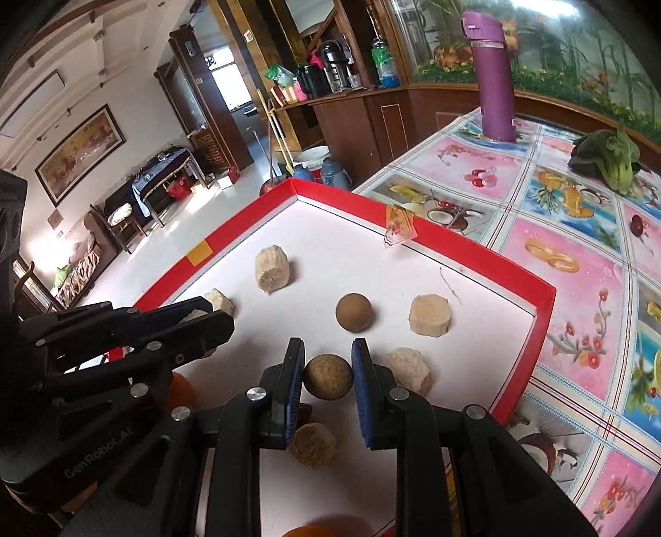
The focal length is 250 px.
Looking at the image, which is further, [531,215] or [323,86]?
[323,86]

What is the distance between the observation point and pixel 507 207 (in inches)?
7.63

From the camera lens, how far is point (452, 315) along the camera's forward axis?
14.1 centimetres

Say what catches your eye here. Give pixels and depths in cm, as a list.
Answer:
- brown ball [329, 377]: 10.7 cm

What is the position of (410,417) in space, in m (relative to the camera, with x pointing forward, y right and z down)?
(0.067, 0.026, 0.042)

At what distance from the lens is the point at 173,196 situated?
331.6 centimetres

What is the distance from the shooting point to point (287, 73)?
1.30m

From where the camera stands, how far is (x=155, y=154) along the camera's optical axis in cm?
340.2

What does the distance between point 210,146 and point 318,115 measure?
8.887ft

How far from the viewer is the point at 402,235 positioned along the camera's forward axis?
16.3 centimetres

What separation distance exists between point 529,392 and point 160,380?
0.573 ft

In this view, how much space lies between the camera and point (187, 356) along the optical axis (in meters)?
0.10

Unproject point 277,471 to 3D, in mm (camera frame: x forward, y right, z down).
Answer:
(105, -26, 102)

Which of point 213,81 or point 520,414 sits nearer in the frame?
point 520,414

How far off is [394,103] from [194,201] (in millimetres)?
2932

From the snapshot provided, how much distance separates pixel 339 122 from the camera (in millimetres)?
1299

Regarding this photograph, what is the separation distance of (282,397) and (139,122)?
5174 millimetres

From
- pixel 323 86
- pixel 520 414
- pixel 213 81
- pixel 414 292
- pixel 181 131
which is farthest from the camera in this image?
pixel 181 131
